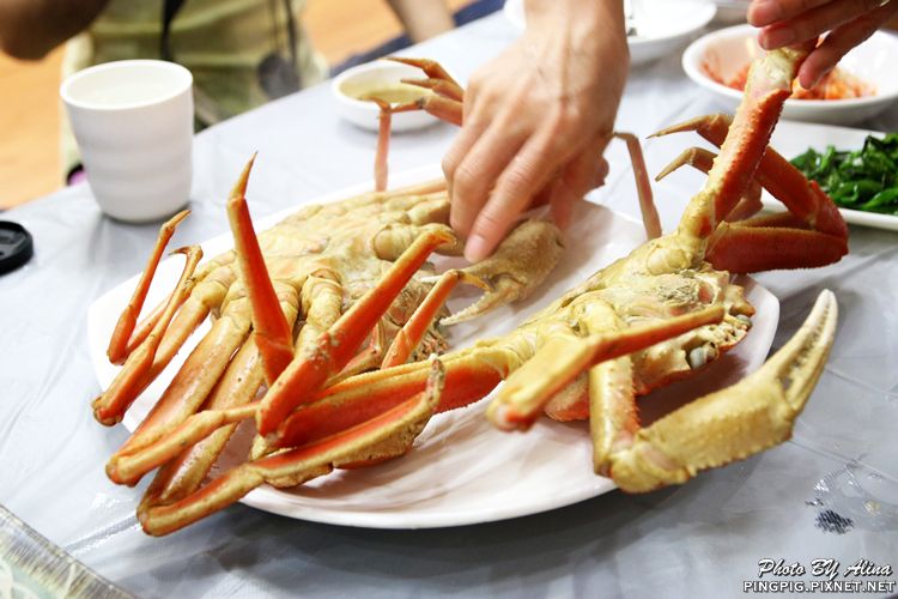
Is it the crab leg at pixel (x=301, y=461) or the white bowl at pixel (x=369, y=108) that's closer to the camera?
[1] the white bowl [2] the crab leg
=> [2] the crab leg
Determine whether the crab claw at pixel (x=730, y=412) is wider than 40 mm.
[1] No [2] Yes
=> [1] No
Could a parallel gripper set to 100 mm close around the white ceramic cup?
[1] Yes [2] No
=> [1] Yes
